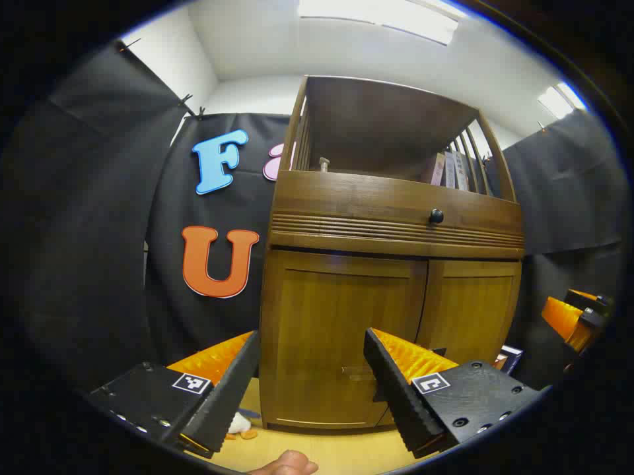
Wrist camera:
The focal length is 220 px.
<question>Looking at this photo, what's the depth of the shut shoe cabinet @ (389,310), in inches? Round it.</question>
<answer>12 in.</answer>
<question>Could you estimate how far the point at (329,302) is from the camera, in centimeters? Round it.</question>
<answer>30 cm.</answer>
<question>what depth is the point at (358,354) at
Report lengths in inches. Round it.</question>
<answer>11 in.</answer>
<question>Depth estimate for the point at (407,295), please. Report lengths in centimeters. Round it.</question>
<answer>30 cm.</answer>
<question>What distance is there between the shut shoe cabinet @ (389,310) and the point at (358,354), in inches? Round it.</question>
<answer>4 in.</answer>
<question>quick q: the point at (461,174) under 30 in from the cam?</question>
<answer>Yes.</answer>
